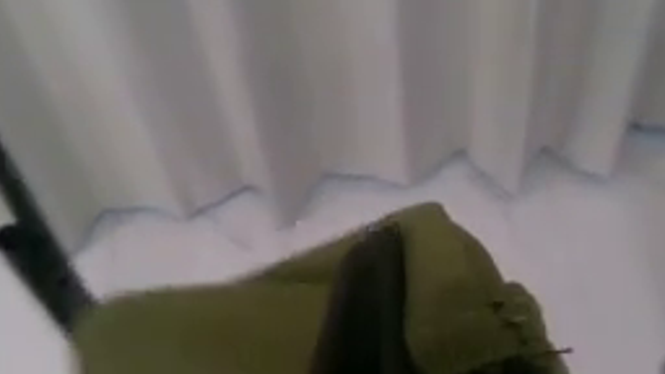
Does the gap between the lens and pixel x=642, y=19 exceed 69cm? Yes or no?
Yes.

